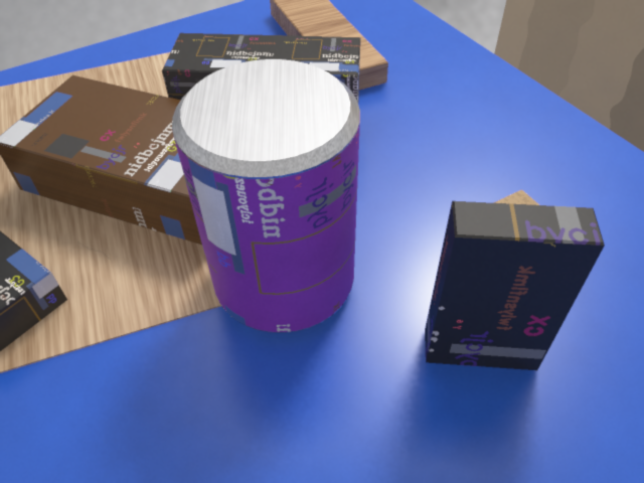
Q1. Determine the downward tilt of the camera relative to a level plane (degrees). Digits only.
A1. 49

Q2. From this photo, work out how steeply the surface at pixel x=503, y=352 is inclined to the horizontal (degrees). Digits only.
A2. 90

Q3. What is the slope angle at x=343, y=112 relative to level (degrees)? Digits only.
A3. 1

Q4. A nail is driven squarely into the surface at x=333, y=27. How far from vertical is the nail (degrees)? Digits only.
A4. 0

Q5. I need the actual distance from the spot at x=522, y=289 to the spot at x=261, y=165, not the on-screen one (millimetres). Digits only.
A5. 112

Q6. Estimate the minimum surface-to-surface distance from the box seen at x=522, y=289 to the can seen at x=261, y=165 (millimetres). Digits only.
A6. 41

